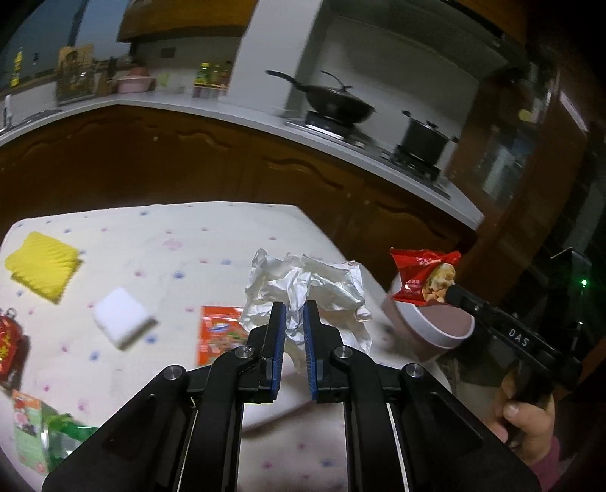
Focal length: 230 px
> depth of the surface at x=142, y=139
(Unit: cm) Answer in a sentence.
Judging by eye, the surface at x=142, y=139 is 90.7 centimeters from the camera.
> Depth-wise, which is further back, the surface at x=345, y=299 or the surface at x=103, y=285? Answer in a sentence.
Between the surface at x=345, y=299 and the surface at x=103, y=285, the object deeper in the scene is the surface at x=103, y=285.
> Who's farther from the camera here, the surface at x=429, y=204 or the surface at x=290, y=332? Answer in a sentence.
Measured from the camera, the farther of the surface at x=429, y=204 and the surface at x=290, y=332 is the surface at x=429, y=204.
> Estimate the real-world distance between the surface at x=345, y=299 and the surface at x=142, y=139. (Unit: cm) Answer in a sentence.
The surface at x=345, y=299 and the surface at x=142, y=139 sit about 124.7 centimeters from each other.
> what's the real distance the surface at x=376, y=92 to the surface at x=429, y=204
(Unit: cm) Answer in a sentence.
The surface at x=376, y=92 and the surface at x=429, y=204 sit about 73.7 centimeters from each other.
